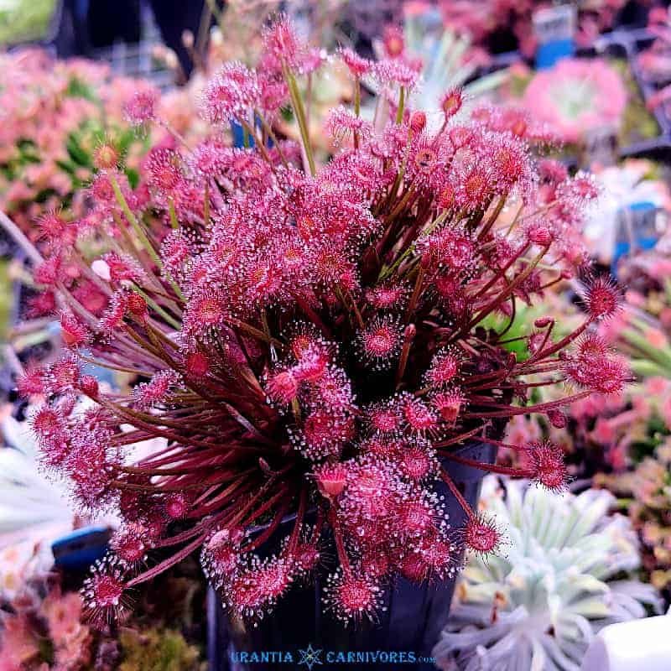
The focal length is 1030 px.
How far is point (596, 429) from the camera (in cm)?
40.0
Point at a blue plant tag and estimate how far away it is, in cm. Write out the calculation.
Location: (635, 231)
Opposite edges: (612, 273), (650, 202)
Span in the image = sqrt((650 - 612)**2 + (273 - 202)**2) = 81 px
True span ~ 3.5 cm
Depth = focal length * true span / span in the image = 1030 * 3.5 / 81 = 44.5 cm
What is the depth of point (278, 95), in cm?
30.3
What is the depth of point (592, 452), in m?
0.40
